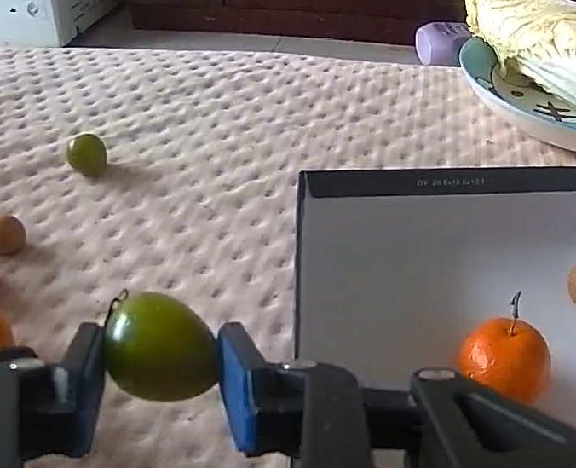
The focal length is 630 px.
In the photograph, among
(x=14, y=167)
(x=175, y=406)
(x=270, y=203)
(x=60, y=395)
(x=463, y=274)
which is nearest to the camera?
(x=60, y=395)

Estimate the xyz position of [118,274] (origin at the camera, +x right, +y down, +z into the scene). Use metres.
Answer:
(-0.089, 0.022, 0.326)

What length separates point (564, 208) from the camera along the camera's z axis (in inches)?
13.01

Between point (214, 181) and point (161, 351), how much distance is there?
0.894 feet

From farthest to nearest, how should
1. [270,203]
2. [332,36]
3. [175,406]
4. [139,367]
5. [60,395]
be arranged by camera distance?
[332,36], [270,203], [175,406], [139,367], [60,395]

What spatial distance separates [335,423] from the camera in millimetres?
82

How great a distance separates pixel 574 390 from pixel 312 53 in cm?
160.5

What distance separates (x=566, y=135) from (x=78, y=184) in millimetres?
327

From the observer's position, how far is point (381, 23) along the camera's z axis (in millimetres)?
1732

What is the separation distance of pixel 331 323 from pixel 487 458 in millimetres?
220

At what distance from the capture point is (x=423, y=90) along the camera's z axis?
0.486 meters

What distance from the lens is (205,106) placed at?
0.481m

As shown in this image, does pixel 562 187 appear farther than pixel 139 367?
Yes

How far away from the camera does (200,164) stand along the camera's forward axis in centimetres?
41.2

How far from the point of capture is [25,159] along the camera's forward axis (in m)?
0.419

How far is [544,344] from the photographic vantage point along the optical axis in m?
0.239

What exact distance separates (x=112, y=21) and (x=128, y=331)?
2078 millimetres

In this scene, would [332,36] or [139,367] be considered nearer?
[139,367]

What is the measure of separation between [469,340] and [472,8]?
13.57 inches

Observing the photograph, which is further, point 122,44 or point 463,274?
point 122,44

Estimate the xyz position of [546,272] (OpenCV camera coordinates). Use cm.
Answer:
(13.8, 2.2, 31.5)

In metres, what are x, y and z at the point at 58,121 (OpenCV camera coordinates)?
(-0.178, -0.088, 0.465)

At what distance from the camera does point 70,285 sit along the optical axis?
31.9 centimetres
